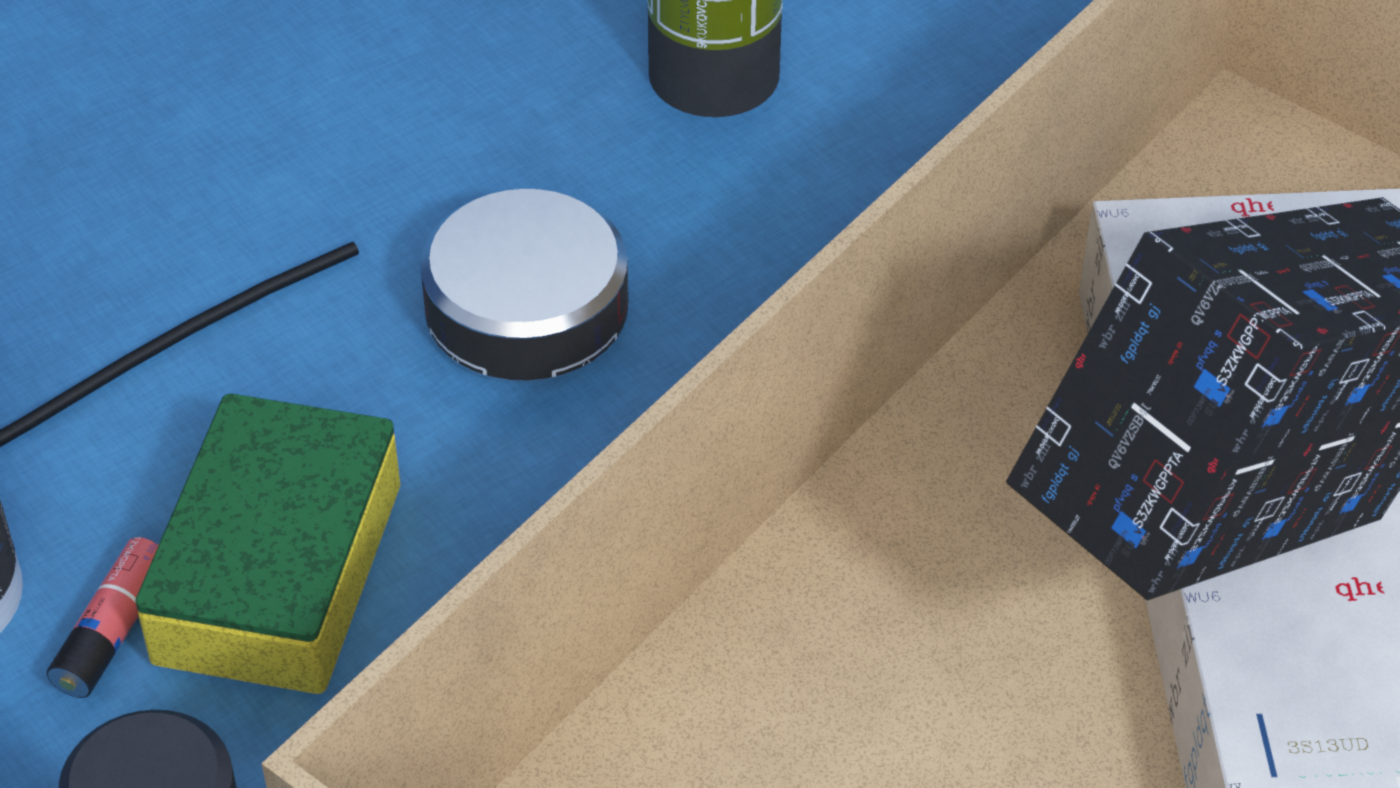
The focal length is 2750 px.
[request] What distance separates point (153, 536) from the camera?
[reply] 1074 millimeters
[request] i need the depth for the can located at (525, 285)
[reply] 1117 millimeters
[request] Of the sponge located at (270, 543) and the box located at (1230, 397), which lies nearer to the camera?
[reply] the box
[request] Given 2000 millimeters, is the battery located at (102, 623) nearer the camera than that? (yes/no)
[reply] yes
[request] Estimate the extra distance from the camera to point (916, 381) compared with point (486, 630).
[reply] 199 millimeters
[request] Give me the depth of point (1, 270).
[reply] 1169 millimeters
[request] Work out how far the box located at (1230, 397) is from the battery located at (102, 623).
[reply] 431 millimeters
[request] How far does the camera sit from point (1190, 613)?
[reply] 980 millimeters
